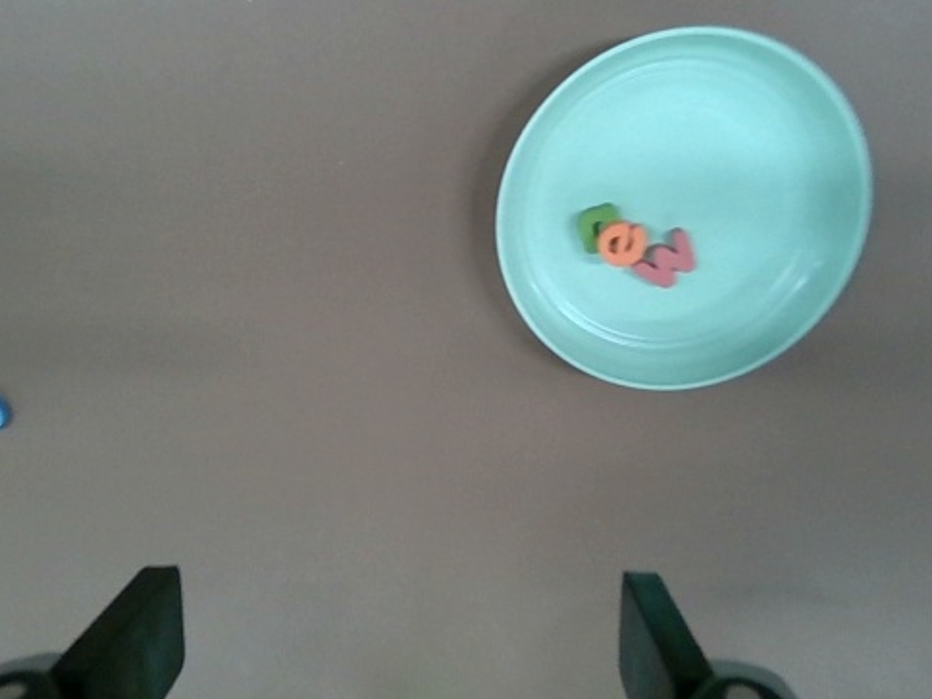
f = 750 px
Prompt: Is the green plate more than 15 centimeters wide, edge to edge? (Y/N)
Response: Y

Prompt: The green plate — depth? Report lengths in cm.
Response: 39 centimeters.

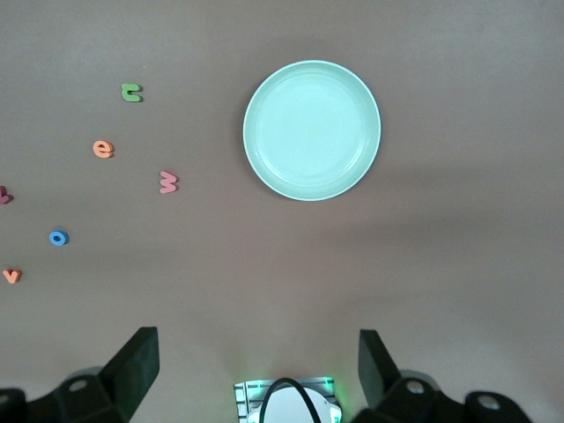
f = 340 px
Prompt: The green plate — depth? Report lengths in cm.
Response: 51 centimeters.

